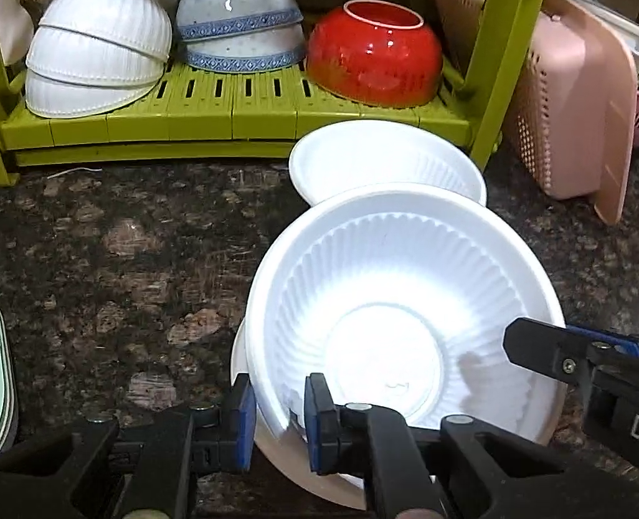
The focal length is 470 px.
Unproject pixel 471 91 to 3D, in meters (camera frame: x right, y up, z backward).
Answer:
(0.134, 0.146, -0.374)

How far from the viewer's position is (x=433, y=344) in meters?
0.210

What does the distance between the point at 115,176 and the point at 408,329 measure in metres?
0.282

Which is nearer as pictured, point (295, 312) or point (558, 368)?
point (558, 368)

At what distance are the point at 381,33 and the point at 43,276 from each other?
1.038 ft

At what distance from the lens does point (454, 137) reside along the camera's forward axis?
37.7 cm

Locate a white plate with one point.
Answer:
(311, 478)

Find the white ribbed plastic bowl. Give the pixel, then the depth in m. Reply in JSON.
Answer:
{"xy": [398, 318], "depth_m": 0.210}

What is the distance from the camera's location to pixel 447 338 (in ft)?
0.684

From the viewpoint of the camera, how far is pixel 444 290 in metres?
0.207

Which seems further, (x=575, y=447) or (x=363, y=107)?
(x=363, y=107)

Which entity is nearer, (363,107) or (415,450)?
(415,450)

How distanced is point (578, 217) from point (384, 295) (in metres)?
0.302

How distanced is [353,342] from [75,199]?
268 mm

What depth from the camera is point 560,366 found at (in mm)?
144

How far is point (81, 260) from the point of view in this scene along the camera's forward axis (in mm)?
300

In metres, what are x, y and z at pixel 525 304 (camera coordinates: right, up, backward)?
(0.089, -0.019, -0.187)

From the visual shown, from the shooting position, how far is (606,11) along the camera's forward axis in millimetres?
384

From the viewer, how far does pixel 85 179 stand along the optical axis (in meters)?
0.359
